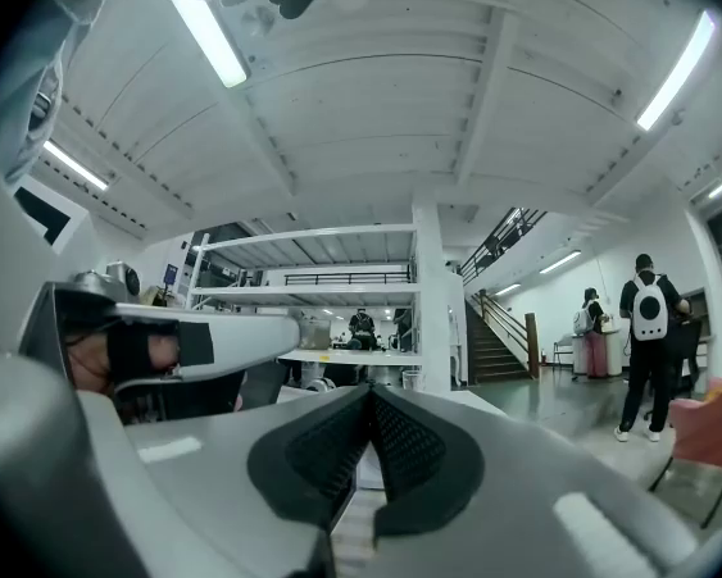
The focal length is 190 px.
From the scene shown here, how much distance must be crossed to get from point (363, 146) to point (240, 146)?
4.157 ft

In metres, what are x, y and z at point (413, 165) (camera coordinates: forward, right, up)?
(1.805, 0.537, 1.310)

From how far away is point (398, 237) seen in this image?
1.361m

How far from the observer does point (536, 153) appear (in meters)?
1.269

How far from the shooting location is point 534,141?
1166 millimetres

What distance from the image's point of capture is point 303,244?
1.513 metres

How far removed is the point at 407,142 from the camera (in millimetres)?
1549

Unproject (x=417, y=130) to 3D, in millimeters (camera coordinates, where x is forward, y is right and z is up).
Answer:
(1403, 477, 1429)

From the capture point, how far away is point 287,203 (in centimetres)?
224.3

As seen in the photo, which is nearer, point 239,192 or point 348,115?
point 348,115

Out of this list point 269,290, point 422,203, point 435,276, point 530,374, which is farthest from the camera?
point 530,374

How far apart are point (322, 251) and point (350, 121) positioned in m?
1.188

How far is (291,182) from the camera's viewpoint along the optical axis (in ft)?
6.682

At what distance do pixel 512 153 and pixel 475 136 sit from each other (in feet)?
2.039

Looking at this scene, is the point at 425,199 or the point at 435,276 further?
the point at 425,199

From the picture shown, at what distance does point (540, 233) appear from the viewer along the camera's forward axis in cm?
256.4

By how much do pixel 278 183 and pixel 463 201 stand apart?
2027 millimetres

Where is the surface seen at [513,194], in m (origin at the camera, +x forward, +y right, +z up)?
(1.697, 1.716, 1.099)

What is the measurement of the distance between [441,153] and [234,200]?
2.749 meters

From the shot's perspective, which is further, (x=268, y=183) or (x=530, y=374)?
(x=530, y=374)

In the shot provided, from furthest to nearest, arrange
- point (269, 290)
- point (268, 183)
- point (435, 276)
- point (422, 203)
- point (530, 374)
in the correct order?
point (530, 374), point (268, 183), point (422, 203), point (435, 276), point (269, 290)

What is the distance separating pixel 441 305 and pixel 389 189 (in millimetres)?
1407

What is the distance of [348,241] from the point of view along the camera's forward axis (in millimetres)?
1461
